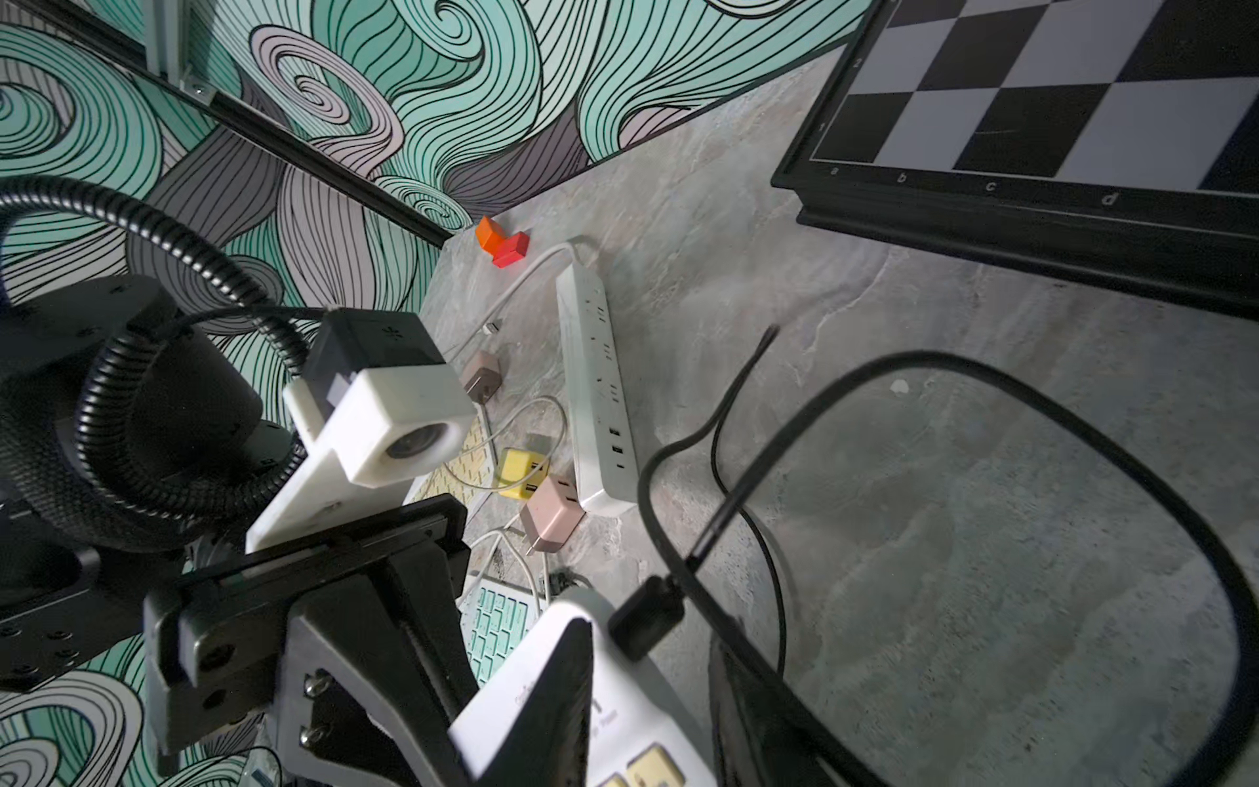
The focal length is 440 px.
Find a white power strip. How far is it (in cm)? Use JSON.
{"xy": [605, 463], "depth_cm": 30.9}
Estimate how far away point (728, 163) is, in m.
0.370
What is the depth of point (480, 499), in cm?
46.4
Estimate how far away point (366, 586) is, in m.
0.159
